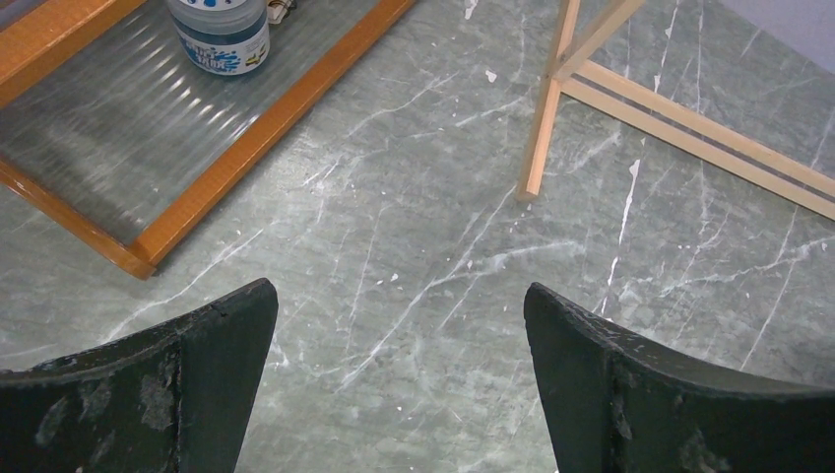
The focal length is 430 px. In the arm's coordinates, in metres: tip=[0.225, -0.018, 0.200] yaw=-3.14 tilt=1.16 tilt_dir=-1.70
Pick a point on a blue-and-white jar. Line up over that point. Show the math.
Blue-and-white jar: pixel (222, 25)
Going straight down, the gripper lands at: (339, 321)
Gap right in the picture ≈ -0.097 m
Gap up in the picture ≈ 0.185 m
Picture right, in the arm's axes = (cos(yaw), sin(yaw)) = (cos(-3.14), sin(-3.14)) = (-1.000, -0.002)
Picture up, in the arm's axes = (-sin(yaw), cos(yaw)) = (0.002, -1.000)
Move = gap right × picture right + gap up × picture up = -0.097 × (-1.000, -0.002) + 0.185 × (0.002, -1.000) = (0.097, -0.185) m
Target = tip + move = (0.225, -0.018) + (0.097, -0.185) = (0.322, -0.203) m
Distance to move = √(0.097² + (-0.185)²) = 0.209 m
Lined up to begin with (within 0.02 m)? 0.209 ≥ 0.02, so no
